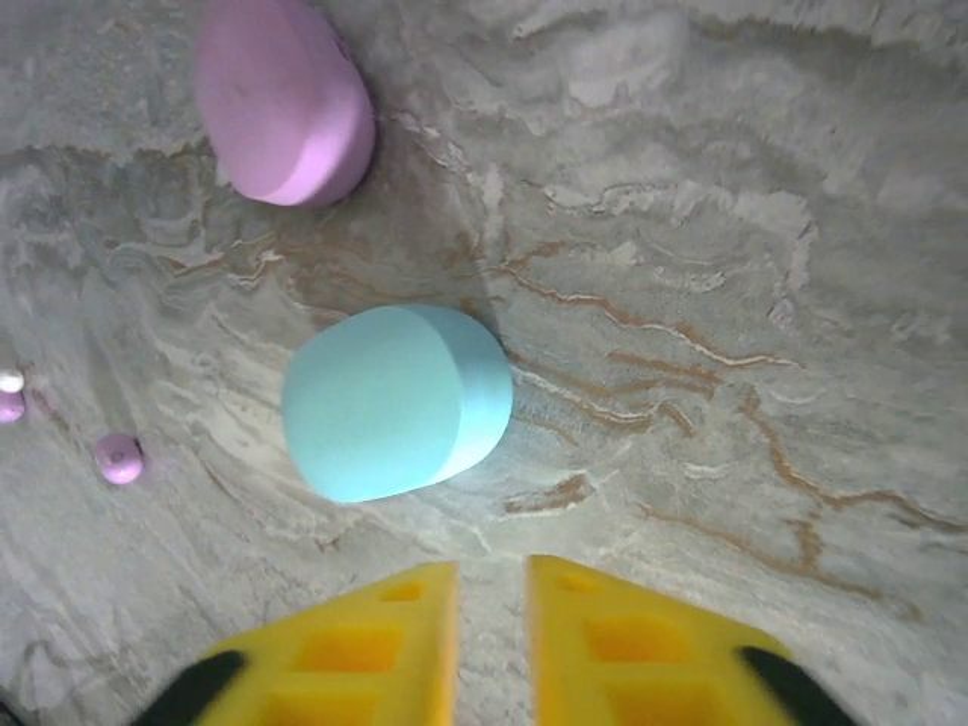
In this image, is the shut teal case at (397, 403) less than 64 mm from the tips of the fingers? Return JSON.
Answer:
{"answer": true}
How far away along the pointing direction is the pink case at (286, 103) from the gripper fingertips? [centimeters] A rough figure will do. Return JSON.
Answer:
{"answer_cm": 8}
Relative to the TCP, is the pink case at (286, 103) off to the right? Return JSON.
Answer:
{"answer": false}
